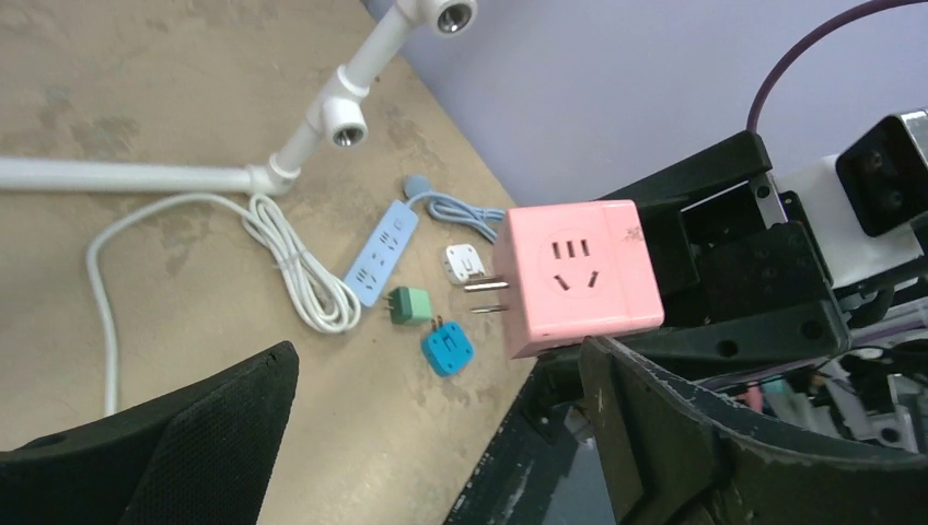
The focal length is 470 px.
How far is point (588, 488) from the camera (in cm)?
66.0
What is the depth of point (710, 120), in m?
0.727
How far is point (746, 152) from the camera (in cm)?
21.8
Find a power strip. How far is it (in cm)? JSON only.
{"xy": [378, 257], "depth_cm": 56.6}
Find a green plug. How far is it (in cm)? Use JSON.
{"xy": [410, 305], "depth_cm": 56.8}
